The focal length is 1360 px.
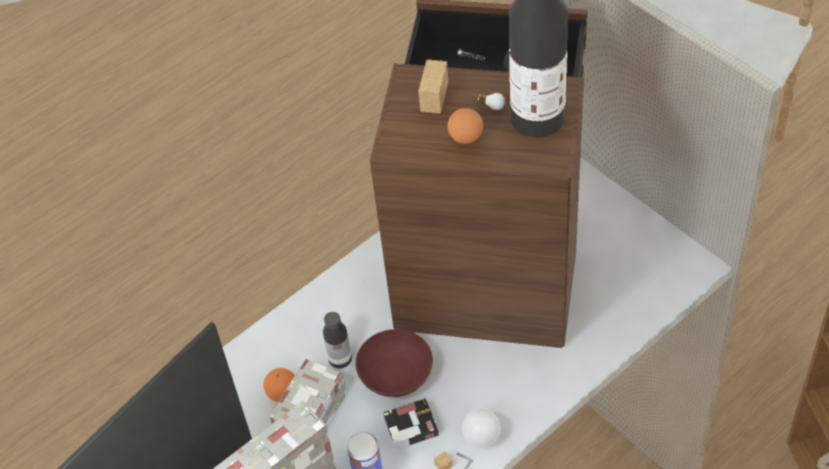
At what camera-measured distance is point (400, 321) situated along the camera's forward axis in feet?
8.335

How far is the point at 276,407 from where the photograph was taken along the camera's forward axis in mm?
2397

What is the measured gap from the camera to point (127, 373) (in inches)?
143.32

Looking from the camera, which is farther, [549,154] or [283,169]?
[283,169]

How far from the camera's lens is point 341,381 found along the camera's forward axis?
8.009 feet

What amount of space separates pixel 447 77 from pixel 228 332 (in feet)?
5.341

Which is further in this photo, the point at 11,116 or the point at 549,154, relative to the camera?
the point at 11,116

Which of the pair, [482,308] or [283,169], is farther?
[283,169]

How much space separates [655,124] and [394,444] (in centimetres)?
75.8

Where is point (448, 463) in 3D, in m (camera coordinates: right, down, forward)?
(0.058, 0.397, 2.362)

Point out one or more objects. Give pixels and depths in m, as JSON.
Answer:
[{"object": "box", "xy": [433, 86], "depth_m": 2.210}]

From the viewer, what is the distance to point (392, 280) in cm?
243.9

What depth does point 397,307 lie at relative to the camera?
8.213 ft

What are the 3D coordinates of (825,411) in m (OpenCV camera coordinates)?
(0.947, 0.409, 3.140)

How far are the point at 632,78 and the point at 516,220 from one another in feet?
1.418

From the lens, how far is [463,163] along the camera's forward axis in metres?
2.171

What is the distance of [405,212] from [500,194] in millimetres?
175

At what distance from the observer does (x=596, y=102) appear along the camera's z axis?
2.632 metres
